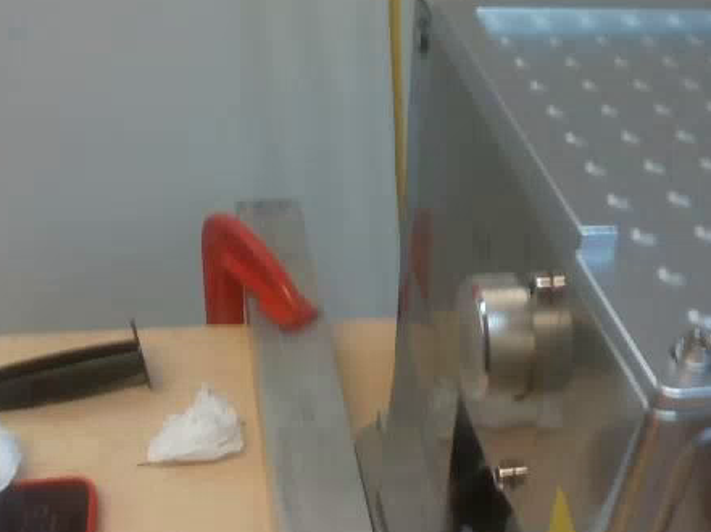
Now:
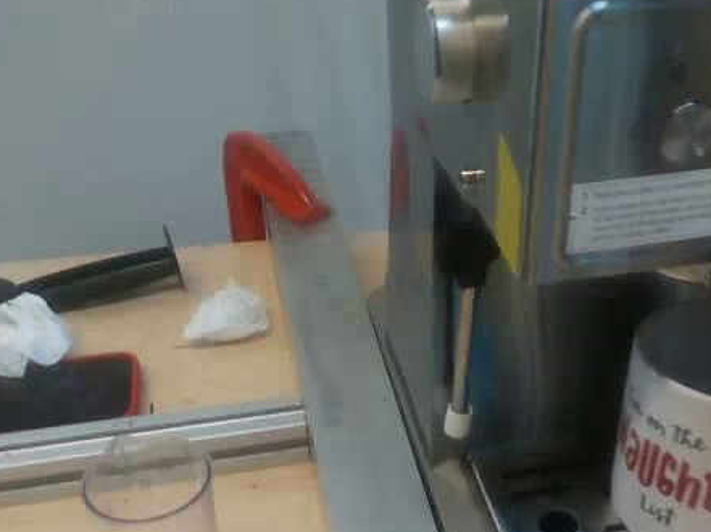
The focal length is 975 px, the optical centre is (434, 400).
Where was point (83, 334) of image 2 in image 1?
[33, 443]
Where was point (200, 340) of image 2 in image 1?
[167, 461]
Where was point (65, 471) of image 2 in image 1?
out of view
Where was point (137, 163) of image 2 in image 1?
[104, 212]
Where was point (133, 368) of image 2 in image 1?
[89, 499]
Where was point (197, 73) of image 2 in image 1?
[176, 122]
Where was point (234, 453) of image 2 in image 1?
out of view
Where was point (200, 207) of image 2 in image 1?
[171, 259]
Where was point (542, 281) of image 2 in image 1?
out of view
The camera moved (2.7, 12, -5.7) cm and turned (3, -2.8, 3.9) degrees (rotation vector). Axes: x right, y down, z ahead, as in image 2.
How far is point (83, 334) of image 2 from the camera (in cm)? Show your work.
Match in image 1: (33, 443)
Lens distortion: small
Without the rotation = (33, 443) rotated by (-3, 2.8, -3.9) degrees = (92, 518)
Parallax in y = 518 - 334 = 184 px
Pixels from centre = 518 - 400 = 118 px
Depth = (focal length * move down - pixels from centre * move ahead) / parallax = (975 * 12 - 118 * (-5.7)) / 184 = (11700 - (-672.6)) / 184 = 12372.6 / 184 = 67.2 cm
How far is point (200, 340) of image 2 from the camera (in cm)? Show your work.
Match in image 1: (167, 461)
Lens distortion: small
Without the rotation = (167, 461) rotated by (-3, 2.8, -3.9) degrees = (223, 528)
Parallax in y = 528 - 340 = 188 px
Pixels from centre = 528 - 400 = 128 px
Depth = (focal length * move down - pixels from centre * move ahead) / parallax = (975 * 12 - 128 * (-5.7)) / 188 = (11700 - (-729.6)) / 188 = 12429.6 / 188 = 66.1 cm
